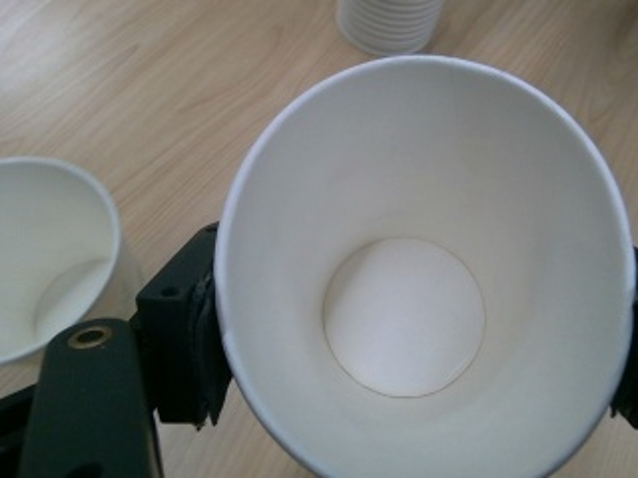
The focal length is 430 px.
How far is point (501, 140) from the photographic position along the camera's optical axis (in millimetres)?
84

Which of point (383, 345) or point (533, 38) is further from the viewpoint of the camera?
point (533, 38)

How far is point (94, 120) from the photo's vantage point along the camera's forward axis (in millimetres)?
267

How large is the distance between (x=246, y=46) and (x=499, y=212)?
25.6cm

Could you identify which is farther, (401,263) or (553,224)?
(401,263)

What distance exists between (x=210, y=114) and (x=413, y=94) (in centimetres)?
21.4

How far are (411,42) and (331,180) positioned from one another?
24.3 centimetres

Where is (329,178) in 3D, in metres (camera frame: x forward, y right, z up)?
(0.094, 0.003, 0.013)

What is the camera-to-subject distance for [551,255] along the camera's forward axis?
0.273 feet

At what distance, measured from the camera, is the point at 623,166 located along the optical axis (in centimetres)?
27.9

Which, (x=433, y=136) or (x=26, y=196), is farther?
(x=26, y=196)

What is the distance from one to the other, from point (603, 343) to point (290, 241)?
6.1cm

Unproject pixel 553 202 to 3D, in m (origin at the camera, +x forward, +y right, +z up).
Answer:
(0.080, 0.045, 0.007)

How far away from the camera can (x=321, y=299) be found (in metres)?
0.13

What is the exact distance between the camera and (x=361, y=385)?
0.384 feet

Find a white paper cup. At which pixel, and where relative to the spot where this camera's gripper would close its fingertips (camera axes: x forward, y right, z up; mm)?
(421, 299), offset (15, 12, -11)

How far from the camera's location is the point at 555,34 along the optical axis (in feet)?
1.07

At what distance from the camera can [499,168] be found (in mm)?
88
